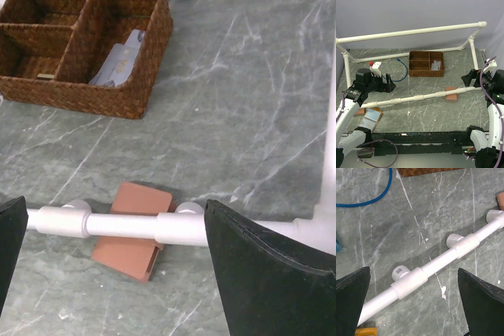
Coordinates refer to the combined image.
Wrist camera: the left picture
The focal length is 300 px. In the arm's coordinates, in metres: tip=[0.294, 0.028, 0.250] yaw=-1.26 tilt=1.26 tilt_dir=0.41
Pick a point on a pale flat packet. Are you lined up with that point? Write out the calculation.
Pale flat packet: pixel (121, 63)
Where the gripper would land if lowered straight down: (178, 252)
Gap right in the image ≈ -0.070 m
Gap up in the image ≈ 0.287 m
Image right, in the arm's axes = (cos(yaw), sin(yaw)) = (cos(-1.26), sin(-1.26)) = (0.306, -0.952)
Image up, in the arm's axes = (-sin(yaw), cos(yaw)) = (0.952, 0.306)
Move = gap right · image right + gap up · image up = -0.070 · (0.306, -0.952) + 0.287 · (0.952, 0.306) = (0.252, 0.154) m
Target = tip + move = (0.294, 0.028) + (0.252, 0.154) = (0.546, 0.182) m
Length of the move = √(0.252² + 0.154²) = 0.295 m
Lined up (within 0.02 m)? 0.295 ≥ 0.02, so no
